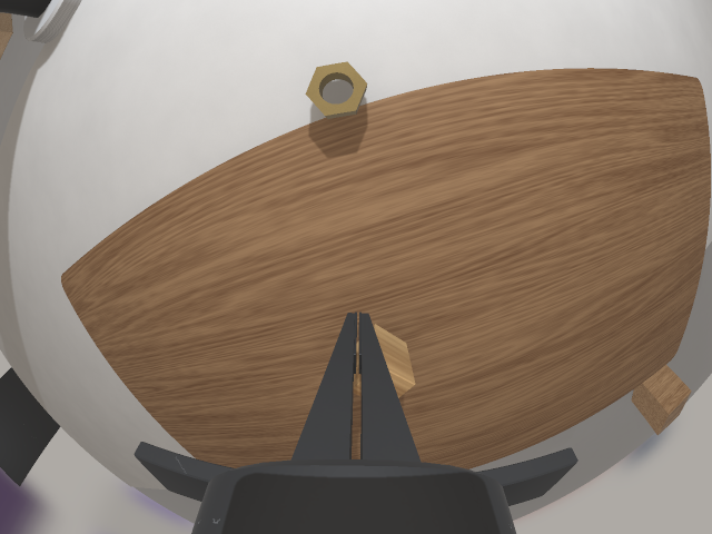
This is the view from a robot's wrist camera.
depth check: point <507, 118> beyond point <595, 353>?
(A) No
(B) Yes
Answer:
A
Can you tell how far the nut at <337, 73> is from the camera?
(A) 219mm
(B) 115mm
(C) 61mm
(D) 416mm
Answer:
B
Figure out whether point <595, 405> or point <187, 290> is nearer the camera.
(A) point <187, 290>
(B) point <595, 405>
Answer:
A
How far is point <187, 290> from the nut at <337, 73>?
(A) 83mm
(B) 43mm
(C) 163mm
(D) 22mm
Answer:
C
Can you tell how far point <259, 41> is from the camera?
(A) 196mm
(B) 117mm
(C) 71mm
Answer:
B
How much distance lies between point <259, 41> and point <595, 353>, point to point?
(A) 360mm
(B) 676mm
Answer:
A
Camera-to-point <218, 279> range?
(A) 81mm
(B) 170mm
Answer:
B
How far away does point <575, 416> sit from the point where this was shot?
(A) 114mm
(B) 238mm
Answer:
B
